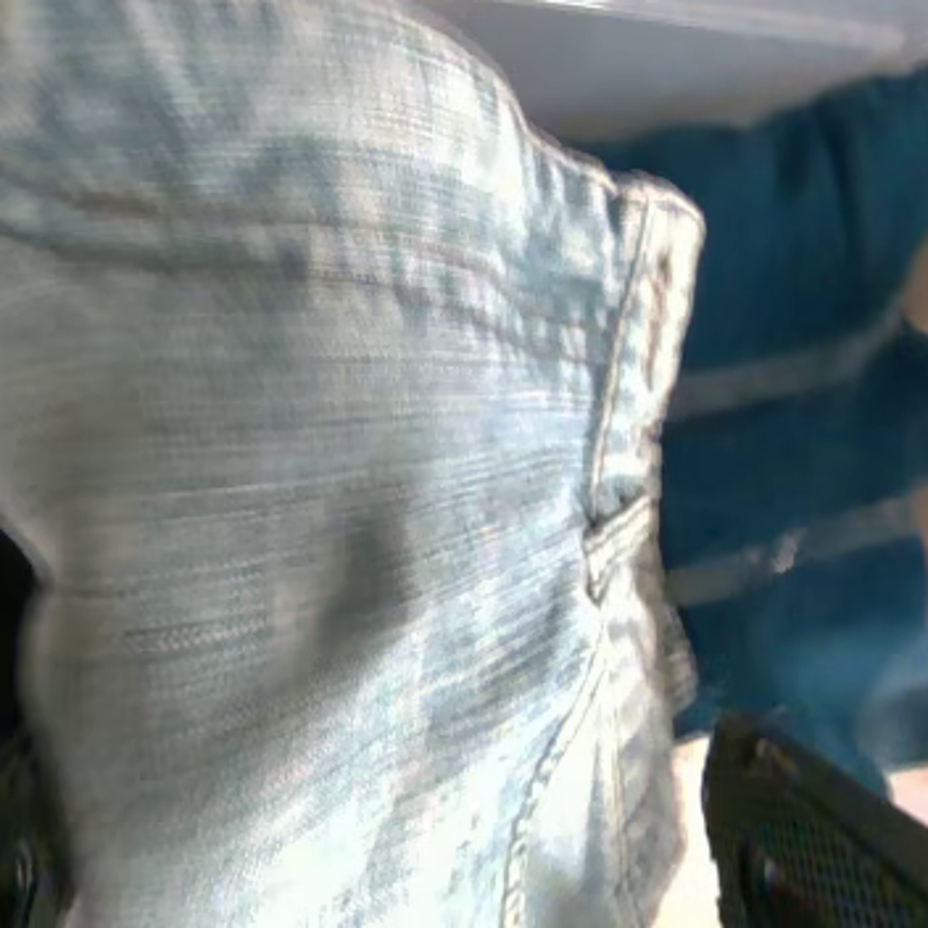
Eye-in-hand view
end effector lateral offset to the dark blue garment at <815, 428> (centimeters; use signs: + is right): 13
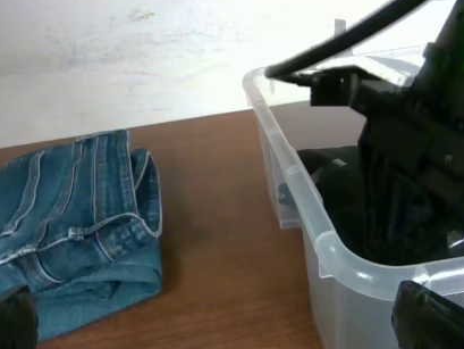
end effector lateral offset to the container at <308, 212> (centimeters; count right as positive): 4
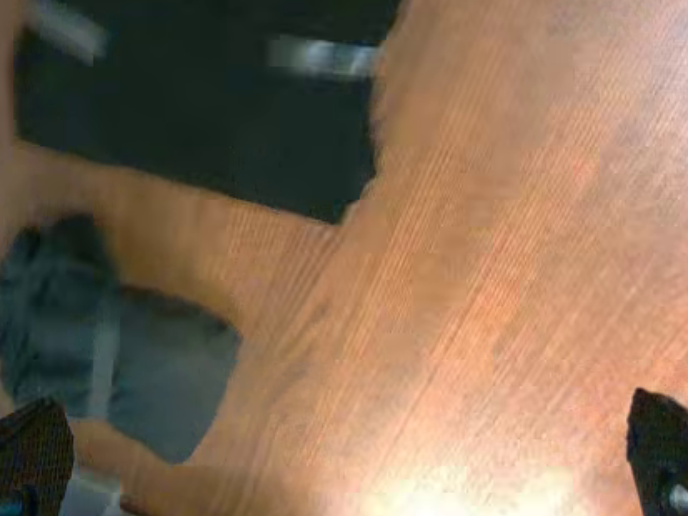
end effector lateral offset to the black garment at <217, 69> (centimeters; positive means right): -5
